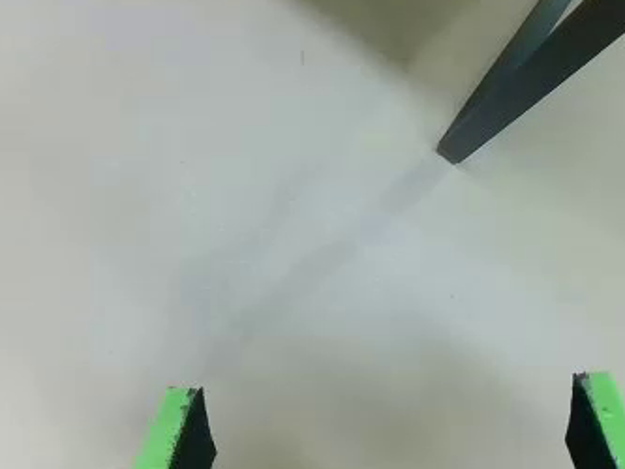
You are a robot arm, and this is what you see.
Operator: What depth would a depth sensor at the camera report for point column 51, row 246 (centimeters)?
Robot: Around 25.1 cm.
Operator: I'd like to know the distance between point column 609, row 363 and point column 533, row 462. (in centimeters)
Robot: Somewhere around 5.2 cm.
